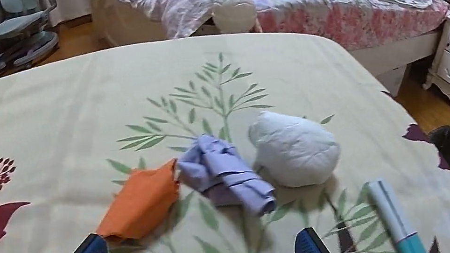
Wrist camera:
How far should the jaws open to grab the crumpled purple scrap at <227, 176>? about 32 millimetres
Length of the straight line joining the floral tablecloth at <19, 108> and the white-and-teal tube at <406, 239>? about 363 millimetres
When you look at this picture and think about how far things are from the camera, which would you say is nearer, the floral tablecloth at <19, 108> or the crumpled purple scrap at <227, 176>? the crumpled purple scrap
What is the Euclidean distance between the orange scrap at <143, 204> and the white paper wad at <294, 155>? about 89 millimetres
